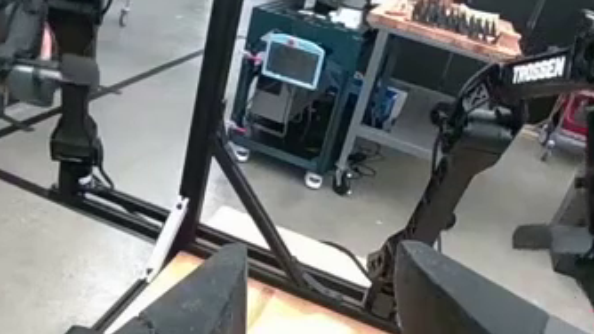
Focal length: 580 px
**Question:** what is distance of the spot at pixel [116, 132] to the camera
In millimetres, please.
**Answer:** Maybe 3066 millimetres.

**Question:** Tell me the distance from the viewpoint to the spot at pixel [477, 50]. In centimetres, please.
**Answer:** Roughly 264.1 centimetres from the viewpoint.

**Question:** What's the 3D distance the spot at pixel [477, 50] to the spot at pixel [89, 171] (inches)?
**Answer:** About 82.0 inches apart.

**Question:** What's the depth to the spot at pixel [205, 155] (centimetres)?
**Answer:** It's roughly 91.7 centimetres from the lens.

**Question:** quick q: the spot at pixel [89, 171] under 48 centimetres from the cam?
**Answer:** no

